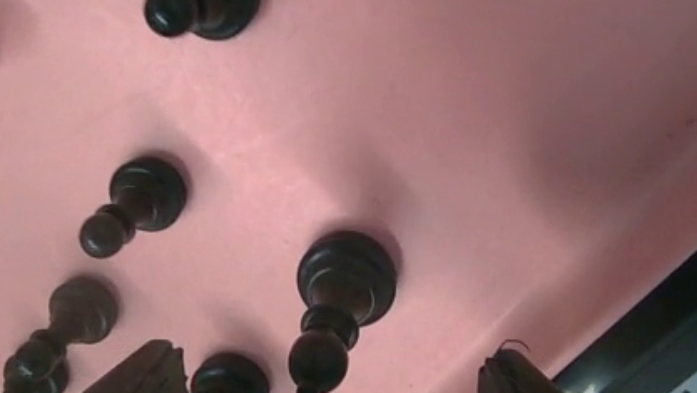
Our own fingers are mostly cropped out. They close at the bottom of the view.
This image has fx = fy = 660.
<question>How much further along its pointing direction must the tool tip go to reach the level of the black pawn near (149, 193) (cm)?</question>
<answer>4cm</answer>
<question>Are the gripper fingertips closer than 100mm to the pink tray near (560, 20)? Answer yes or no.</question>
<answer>yes</answer>
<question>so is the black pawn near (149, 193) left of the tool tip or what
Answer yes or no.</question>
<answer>yes</answer>
